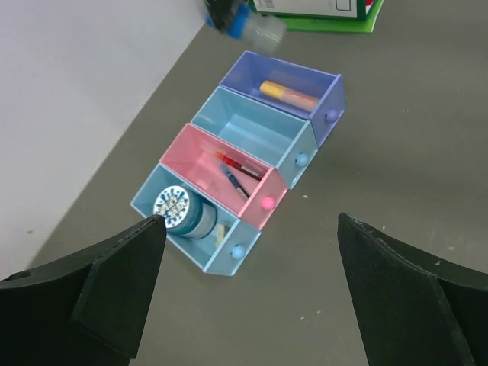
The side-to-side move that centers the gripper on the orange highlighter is 0.035 m to the right.
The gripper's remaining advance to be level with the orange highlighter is 0.347 m.
